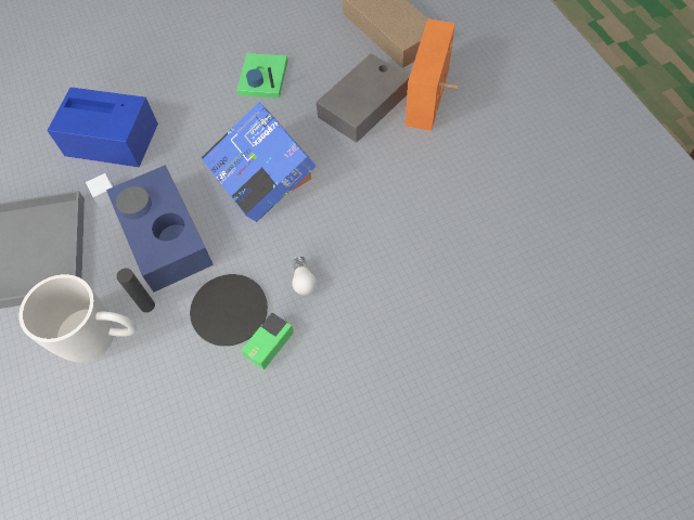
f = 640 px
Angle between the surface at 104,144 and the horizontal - 89 degrees
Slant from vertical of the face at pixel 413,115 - 0 degrees
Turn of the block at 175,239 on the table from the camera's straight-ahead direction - 24 degrees
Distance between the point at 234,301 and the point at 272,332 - 0.08 m
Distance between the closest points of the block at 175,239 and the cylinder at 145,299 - 0.01 m
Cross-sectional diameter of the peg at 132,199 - 0.04 m
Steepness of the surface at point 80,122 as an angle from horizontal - 0 degrees
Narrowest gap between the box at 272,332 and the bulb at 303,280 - 0.04 m
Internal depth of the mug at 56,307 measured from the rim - 0.08 m
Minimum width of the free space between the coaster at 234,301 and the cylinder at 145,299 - 0.05 m
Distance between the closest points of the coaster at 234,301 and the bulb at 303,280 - 0.04 m
